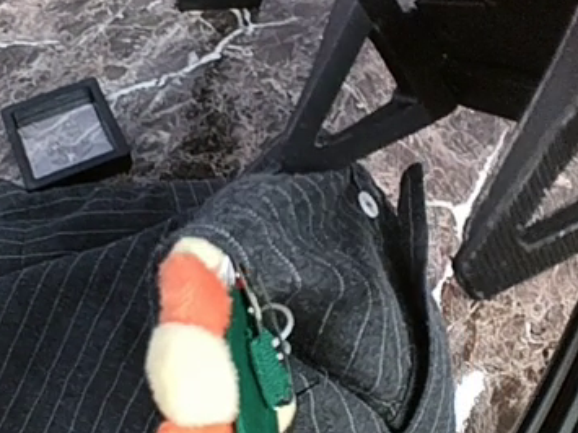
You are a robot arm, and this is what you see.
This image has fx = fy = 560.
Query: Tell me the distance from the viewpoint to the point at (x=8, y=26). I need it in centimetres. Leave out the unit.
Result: 38.5
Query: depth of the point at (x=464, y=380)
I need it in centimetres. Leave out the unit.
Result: 33.2
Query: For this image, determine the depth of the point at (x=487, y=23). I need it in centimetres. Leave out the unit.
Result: 16.9
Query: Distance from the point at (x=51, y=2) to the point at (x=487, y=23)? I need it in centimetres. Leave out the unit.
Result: 36.6
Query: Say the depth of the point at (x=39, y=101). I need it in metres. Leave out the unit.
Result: 0.340
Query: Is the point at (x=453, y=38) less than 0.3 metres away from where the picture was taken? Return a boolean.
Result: True
